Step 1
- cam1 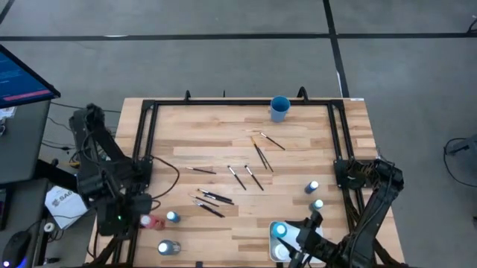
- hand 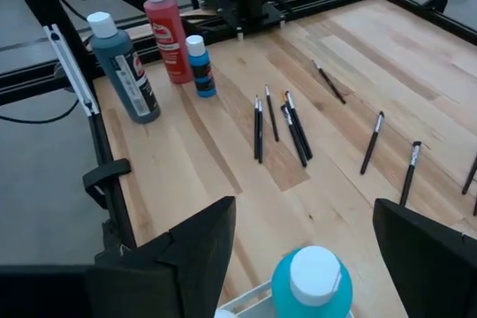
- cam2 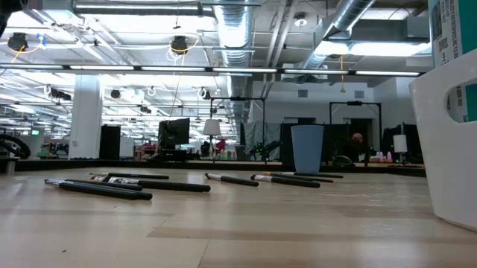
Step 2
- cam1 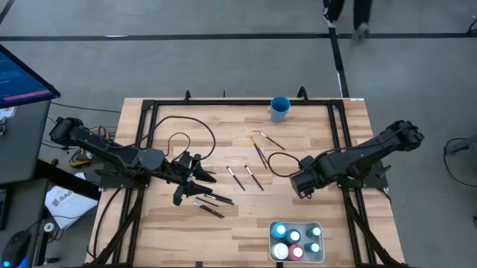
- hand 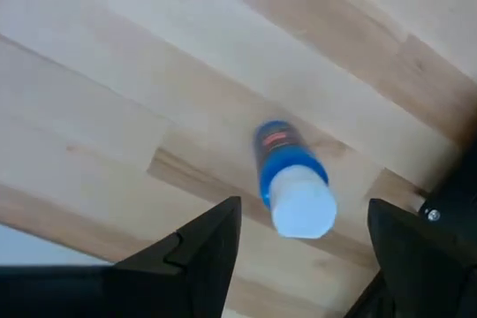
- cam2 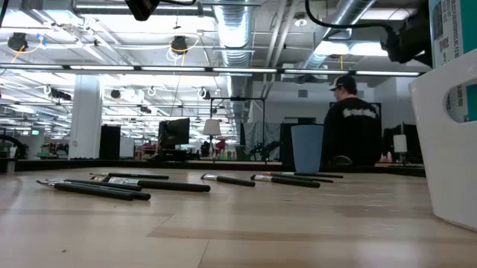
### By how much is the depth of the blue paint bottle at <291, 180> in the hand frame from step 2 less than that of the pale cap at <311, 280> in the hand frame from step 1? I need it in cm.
2.9

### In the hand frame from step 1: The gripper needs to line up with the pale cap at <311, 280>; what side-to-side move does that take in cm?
right: 0.6

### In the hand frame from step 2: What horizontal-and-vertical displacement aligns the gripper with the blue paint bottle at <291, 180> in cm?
left: 0.5; up: 0.6

